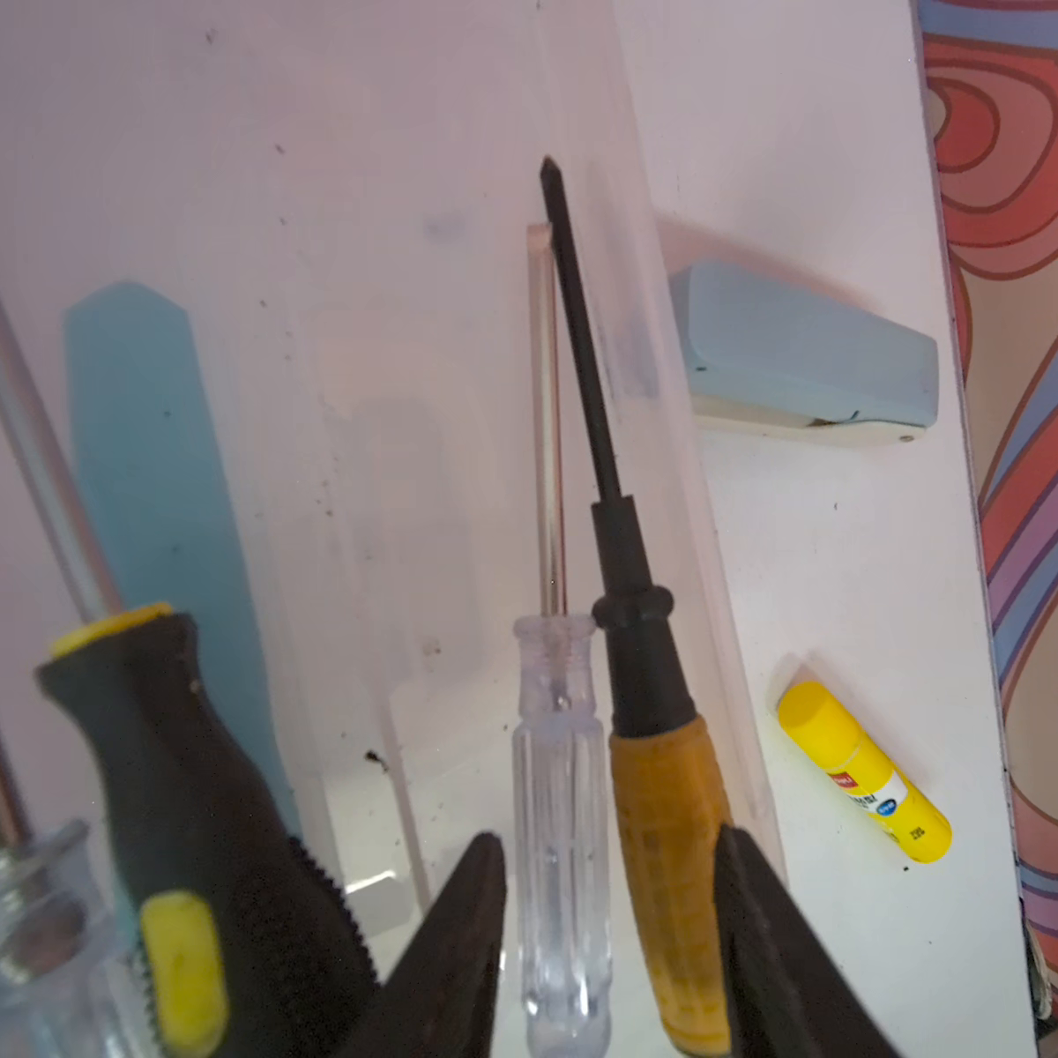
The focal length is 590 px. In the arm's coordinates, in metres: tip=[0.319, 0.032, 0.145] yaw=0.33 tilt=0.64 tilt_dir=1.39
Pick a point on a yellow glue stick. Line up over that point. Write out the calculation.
Yellow glue stick: at (820, 725)
Going straight down, the gripper lands at: (470, 701)
Offset right in the picture: about 0.142 m
Offset up in the picture: about -0.016 m
Picture right, in the arm's axes = (cos(yaw), sin(yaw)) = (cos(0.33), sin(0.33)) = (0.946, 0.324)
Picture up, in the arm's axes = (-sin(yaw), cos(yaw)) = (-0.324, 0.946)
Move = offset right * picture right + offset up * picture up = 0.142 * (0.946, 0.324) + (-0.016) * (-0.324, 0.946) = (0.140, 0.031) m
Target = tip + move = (0.319, 0.032) + (0.140, 0.031) = (0.459, 0.063) m
Length of the move = sqrt(0.140^2 + 0.031^2) = 0.143 m
Lined up to begin with (within 0.02 m)? 0.143 >= 0.02, so no
